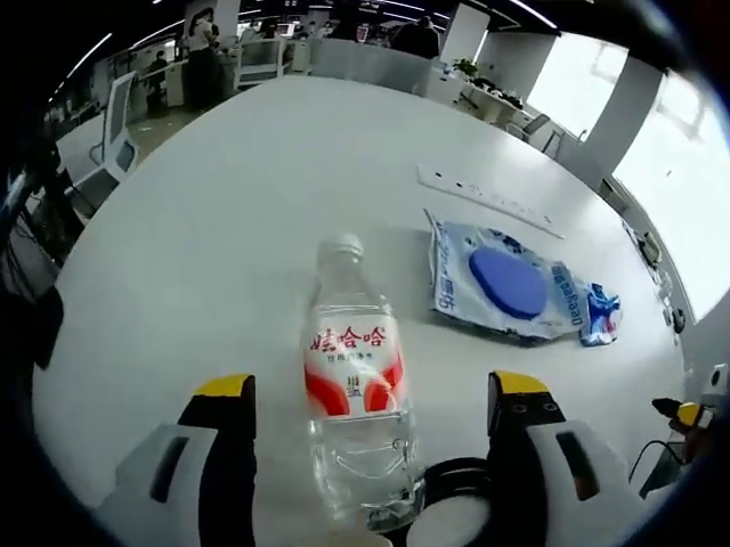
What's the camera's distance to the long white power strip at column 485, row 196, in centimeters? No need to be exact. 32 cm
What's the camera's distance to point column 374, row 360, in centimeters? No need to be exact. 10 cm
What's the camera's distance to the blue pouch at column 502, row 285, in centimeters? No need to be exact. 21 cm
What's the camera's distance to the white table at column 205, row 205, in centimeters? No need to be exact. 20 cm
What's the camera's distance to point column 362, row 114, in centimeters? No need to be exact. 42 cm
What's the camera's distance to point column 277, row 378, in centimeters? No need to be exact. 14 cm
